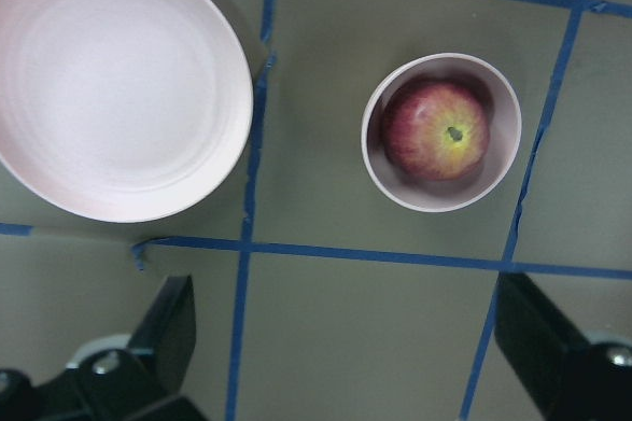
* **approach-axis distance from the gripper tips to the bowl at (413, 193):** 233 millimeters
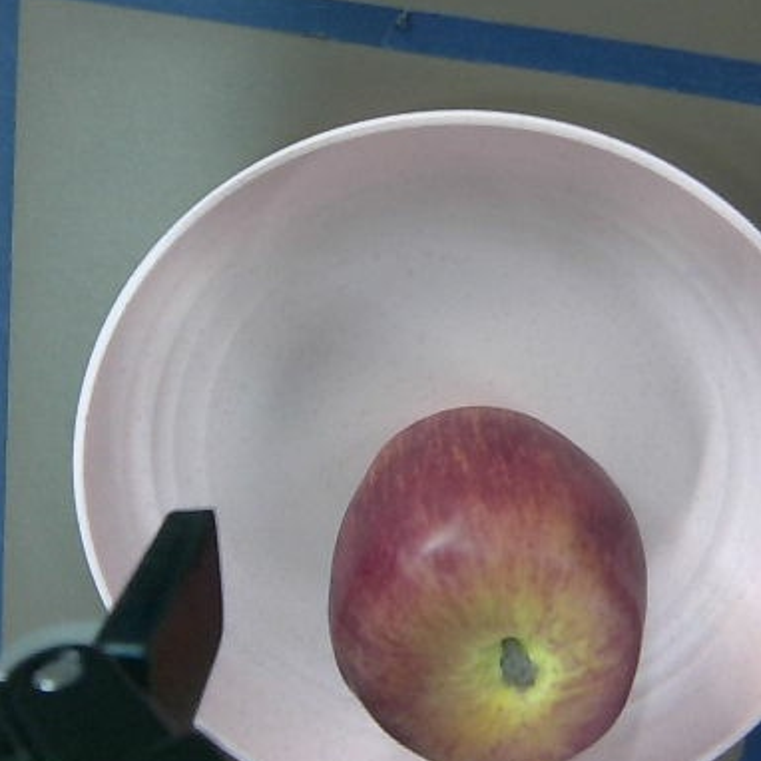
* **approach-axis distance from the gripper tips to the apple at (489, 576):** 26 millimeters
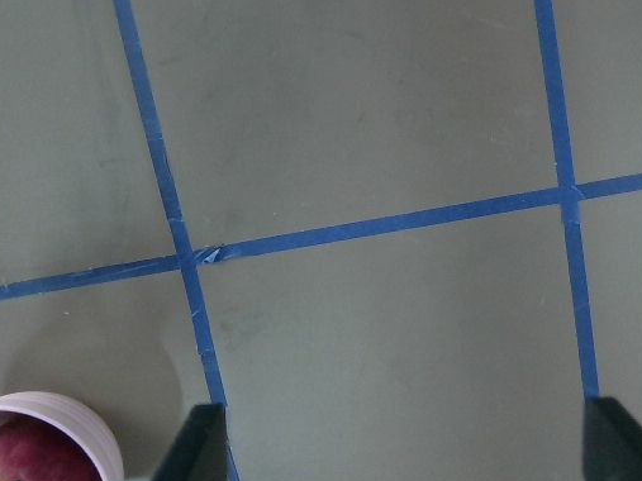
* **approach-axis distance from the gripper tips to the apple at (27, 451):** 160 millimeters
